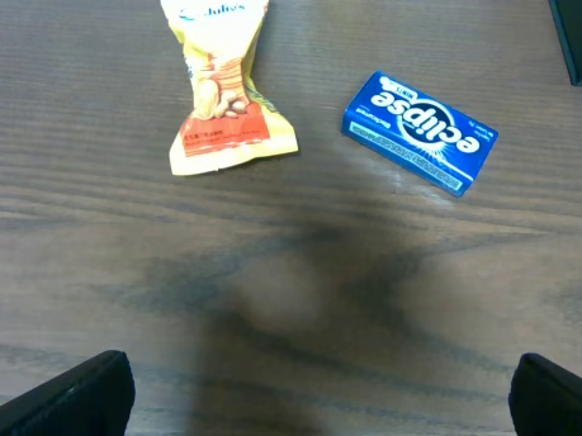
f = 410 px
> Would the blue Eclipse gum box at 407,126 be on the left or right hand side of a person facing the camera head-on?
left
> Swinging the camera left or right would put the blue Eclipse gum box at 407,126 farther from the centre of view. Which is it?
left
